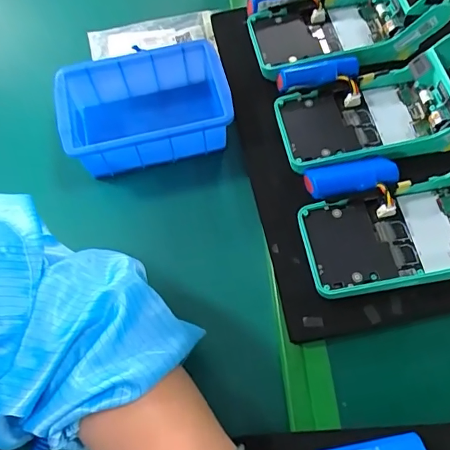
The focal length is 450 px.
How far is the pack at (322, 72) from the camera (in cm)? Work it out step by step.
Edge pixels: (276, 81), (359, 67)
Actual size ≈ 7.3 cm
Apparent size = √((359 − 276)² + (81 − 67)²) = 84 px
Distance from the camera = focal length × actual size / apparent size = 450 × 7.3 / 84 = 39.1 cm
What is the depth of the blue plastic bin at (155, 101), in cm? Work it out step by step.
Edge pixels: (57, 127), (231, 92)
Actual size ≈ 16.2 cm
Apparent size = √((231 − 57)² + (127 − 92)²) = 177 px
Distance from the camera = focal length × actual size / apparent size = 450 × 16.2 / 177 = 41.2 cm
